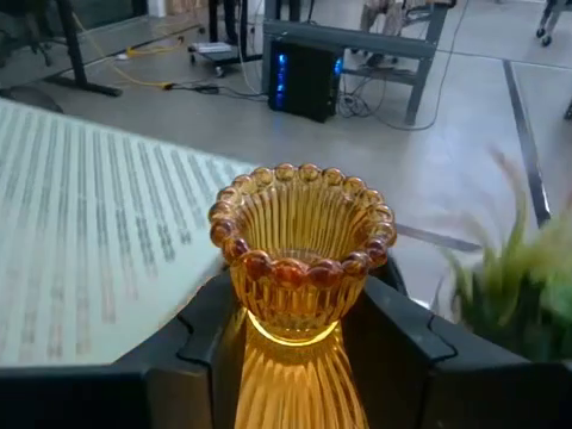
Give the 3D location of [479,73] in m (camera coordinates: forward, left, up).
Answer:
(3.803, -1.849, 1.354)

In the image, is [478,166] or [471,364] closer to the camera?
[471,364]

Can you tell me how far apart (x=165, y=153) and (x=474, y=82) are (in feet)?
12.840

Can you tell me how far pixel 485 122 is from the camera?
291.7 centimetres

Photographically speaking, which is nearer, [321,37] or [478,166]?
[478,166]

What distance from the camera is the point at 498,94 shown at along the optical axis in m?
3.373

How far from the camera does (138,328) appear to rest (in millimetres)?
173

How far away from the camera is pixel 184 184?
269 millimetres

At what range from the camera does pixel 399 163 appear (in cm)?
236.0

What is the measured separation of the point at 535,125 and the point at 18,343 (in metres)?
3.445

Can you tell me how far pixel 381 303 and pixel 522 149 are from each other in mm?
2977

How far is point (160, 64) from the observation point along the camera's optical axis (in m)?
3.477

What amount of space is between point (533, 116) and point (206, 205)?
137.48 inches

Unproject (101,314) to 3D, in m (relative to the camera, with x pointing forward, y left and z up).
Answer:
(0.177, 0.087, -0.047)

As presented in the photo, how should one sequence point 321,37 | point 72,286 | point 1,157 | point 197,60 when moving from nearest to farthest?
point 72,286, point 1,157, point 321,37, point 197,60

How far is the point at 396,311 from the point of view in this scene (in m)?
0.078

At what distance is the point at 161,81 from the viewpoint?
3152 mm

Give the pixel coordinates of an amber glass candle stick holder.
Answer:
(303, 243)
